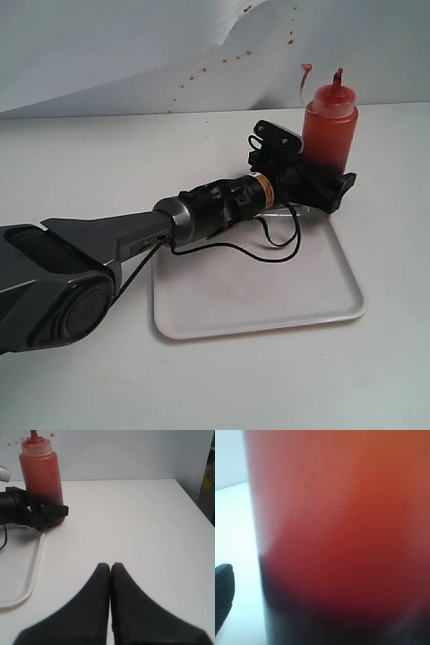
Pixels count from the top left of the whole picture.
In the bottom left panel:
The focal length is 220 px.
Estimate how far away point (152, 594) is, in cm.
32.7
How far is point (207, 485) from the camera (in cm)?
278.9
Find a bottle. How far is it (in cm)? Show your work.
Pixel: (42, 470)
Edges: (22, 471), (58, 465)
Size in the image = √((58 - 22)² + (471 - 465)²) = 36 px
Physical size ≈ 6.9 cm
Distance from the camera = focal length · physical size / size in the image = 220 · 6.9 / 36 = 42.2 cm
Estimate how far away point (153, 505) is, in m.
0.568
